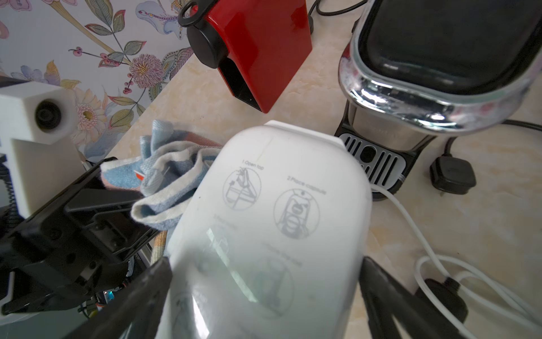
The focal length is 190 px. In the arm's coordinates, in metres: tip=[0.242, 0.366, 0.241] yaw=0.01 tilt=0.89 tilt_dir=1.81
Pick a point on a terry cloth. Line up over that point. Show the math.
Terry cloth: pixel (166, 173)
Going straight down, the gripper lands at: (266, 270)
Gap right in the image ≈ -0.062 m
Gap up in the image ≈ 0.051 m
Image right, in the arm's axes = (cos(yaw), sin(yaw)) = (cos(0.01), sin(0.01)) = (1.000, 0.010)
Image up, in the arm's axes = (-sin(yaw), cos(yaw)) = (-0.010, 1.000)
Move = gap right × image right + gap up × image up = -0.062 × (1.000, 0.010) + 0.051 × (-0.010, 1.000) = (-0.063, 0.050) m
New position = tip + move = (0.242, 0.366) + (-0.063, 0.050) = (0.179, 0.416) m
Distance to move = √((-0.063)² + 0.050²) = 0.080 m
Lined up before moving (within 0.02 m)? 0.080 ≥ 0.02, so no
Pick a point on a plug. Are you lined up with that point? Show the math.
Plug: pixel (450, 171)
Going straight down, the gripper lands at: (266, 270)
Gap right in the image ≈ 0.202 m
Gap up in the image ≈ 0.099 m
Image right, in the arm's axes = (cos(yaw), sin(yaw)) = (cos(0.01), sin(0.01)) = (1.000, 0.010)
Image up, in the arm's axes = (-sin(yaw), cos(yaw)) = (-0.010, 1.000)
Move = gap right × image right + gap up × image up = 0.202 × (1.000, 0.010) + 0.099 × (-0.010, 1.000) = (0.201, 0.101) m
New position = tip + move = (0.242, 0.366) + (0.201, 0.101) = (0.443, 0.467) m
Distance to move = √(0.201² + 0.101²) = 0.225 m
Lined up (within 0.02 m)? 0.225 ≥ 0.02, so no
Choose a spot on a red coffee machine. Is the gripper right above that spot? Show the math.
Red coffee machine: pixel (249, 38)
Going straight down, the gripper lands at: (266, 270)
Gap right in the image ≈ -0.049 m
Gap up in the image ≈ 0.282 m
Image right, in the arm's axes = (cos(yaw), sin(yaw)) = (cos(0.01), sin(0.01)) = (1.000, 0.010)
Image up, in the arm's axes = (-sin(yaw), cos(yaw)) = (-0.010, 1.000)
Move = gap right × image right + gap up × image up = -0.049 × (1.000, 0.010) + 0.282 × (-0.010, 1.000) = (-0.052, 0.282) m
New position = tip + move = (0.242, 0.366) + (-0.052, 0.282) = (0.190, 0.648) m
Distance to move = √((-0.052)² + 0.282²) = 0.287 m
Lined up (within 0.02 m)? 0.287 ≥ 0.02, so no
